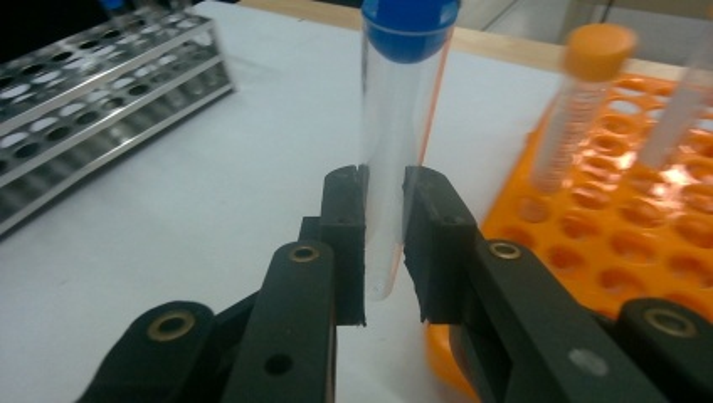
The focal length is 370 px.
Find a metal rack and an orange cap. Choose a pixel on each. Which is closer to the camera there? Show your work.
Metal rack: at (108, 86), depth ≈ 30.1 cm
Orange cap: at (601, 42), depth ≈ 12.6 cm
Depths: 12.6 < 30.1
Closer: orange cap
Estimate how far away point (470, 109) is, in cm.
32.2
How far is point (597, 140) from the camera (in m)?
0.214
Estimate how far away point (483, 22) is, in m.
1.988
